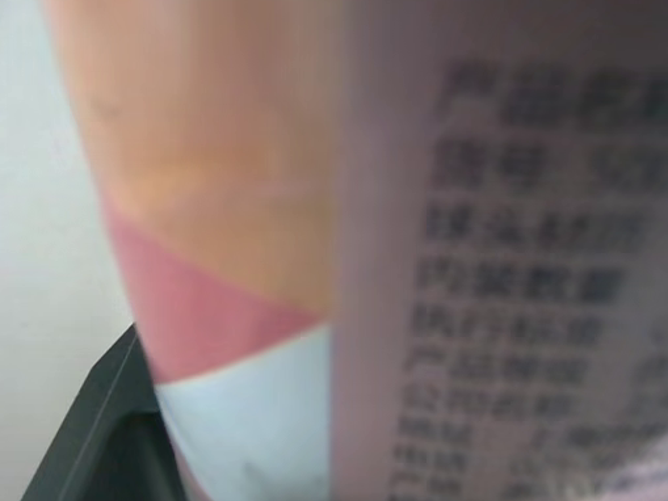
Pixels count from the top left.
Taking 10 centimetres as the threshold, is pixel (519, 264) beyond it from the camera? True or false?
False
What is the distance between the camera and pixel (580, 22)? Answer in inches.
From where the picture was taken, pixel (580, 22) is about 1.6 inches away.
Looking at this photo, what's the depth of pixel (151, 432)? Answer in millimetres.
Pixel (151, 432) lies at roughly 64 millimetres from the camera.
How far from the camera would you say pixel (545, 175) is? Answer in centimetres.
Measured from the camera, pixel (545, 175) is 4.5 centimetres away.
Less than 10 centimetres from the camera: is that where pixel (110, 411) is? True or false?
True
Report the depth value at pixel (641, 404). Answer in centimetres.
The distance from the camera to pixel (641, 404) is 5.3 centimetres.
